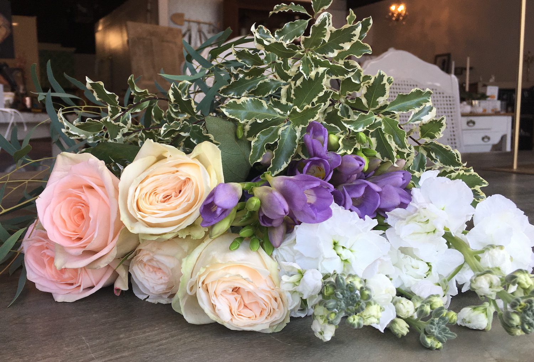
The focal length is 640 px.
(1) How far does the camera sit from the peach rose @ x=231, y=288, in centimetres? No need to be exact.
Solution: about 44 centimetres
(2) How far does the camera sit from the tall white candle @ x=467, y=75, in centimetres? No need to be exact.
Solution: about 386 centimetres
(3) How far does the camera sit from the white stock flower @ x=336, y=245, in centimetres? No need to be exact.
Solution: about 44 centimetres
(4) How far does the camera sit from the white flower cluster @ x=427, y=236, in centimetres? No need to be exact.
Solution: about 45 centimetres
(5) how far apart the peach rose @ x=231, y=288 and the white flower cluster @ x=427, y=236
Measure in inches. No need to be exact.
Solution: about 6 inches
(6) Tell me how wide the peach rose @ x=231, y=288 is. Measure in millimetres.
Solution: about 78 millimetres
